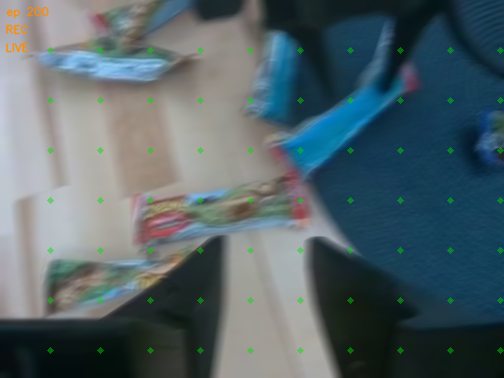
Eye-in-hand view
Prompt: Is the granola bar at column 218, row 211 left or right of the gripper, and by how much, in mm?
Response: 22 left

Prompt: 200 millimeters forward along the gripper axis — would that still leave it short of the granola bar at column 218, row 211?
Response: no

